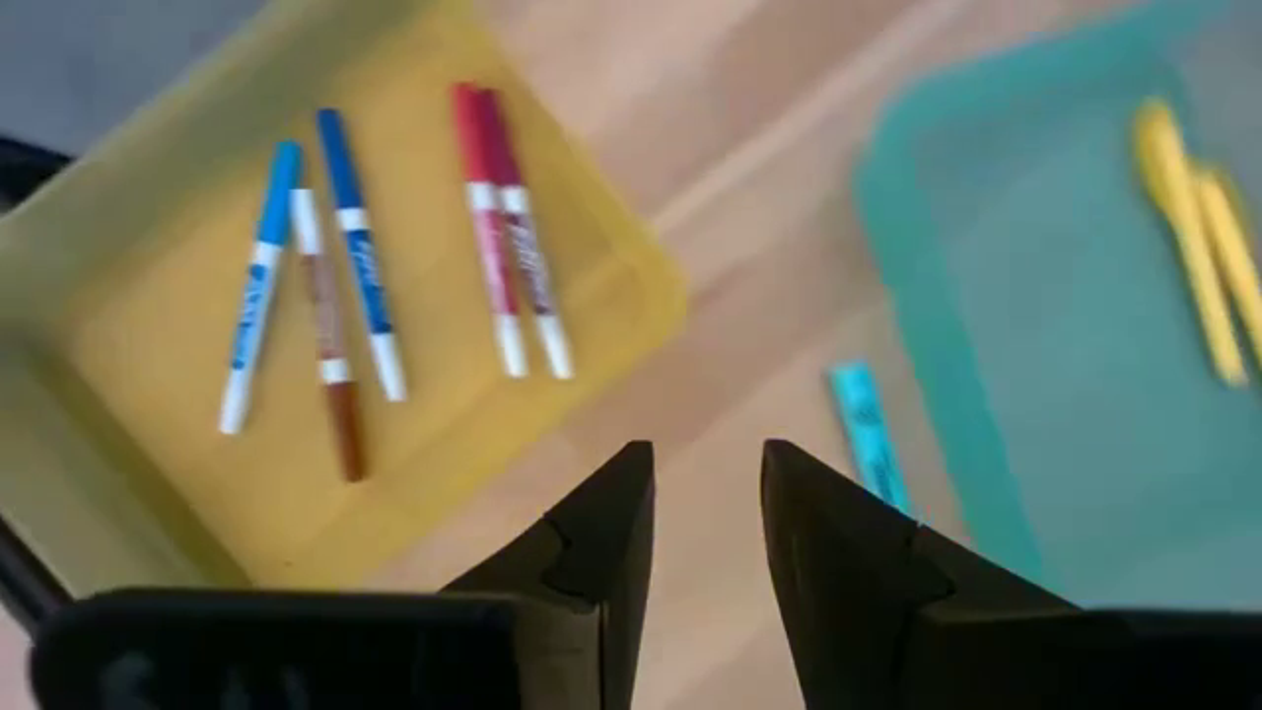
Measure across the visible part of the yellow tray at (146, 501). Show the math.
True size ≈ 27.1 cm
Opposite edges: (18, 532), (545, 111)
Size in pixels = √((545 - 18)² + (532 - 111)²) = 675 px
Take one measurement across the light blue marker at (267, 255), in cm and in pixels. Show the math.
True size ≈ 13.6 cm
Opposite edges: (226, 433), (293, 143)
Size in pixels = √((293 - 226)² + (433 - 143)²) = 298 px
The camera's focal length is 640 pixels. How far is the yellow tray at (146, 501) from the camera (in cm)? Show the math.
Depth = focal length · true size / size in pixels = 640 · 27.1 / 675 = 25.7 cm
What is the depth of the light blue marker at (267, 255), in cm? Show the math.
Depth = focal length · true size / size in pixels = 640 · 13.6 / 298 = 29.2 cm
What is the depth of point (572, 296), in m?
0.30
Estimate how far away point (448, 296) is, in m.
0.30
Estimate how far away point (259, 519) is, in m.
0.29
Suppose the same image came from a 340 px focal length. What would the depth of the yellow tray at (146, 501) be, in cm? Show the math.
Depth = focal length · true size / size in pixels = 340 · 27.1 / 675 = 13.7 cm
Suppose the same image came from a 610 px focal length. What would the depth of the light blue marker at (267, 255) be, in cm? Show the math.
Depth = focal length · true size / size in pixels = 610 · 13.6 / 298 = 27.8 cm
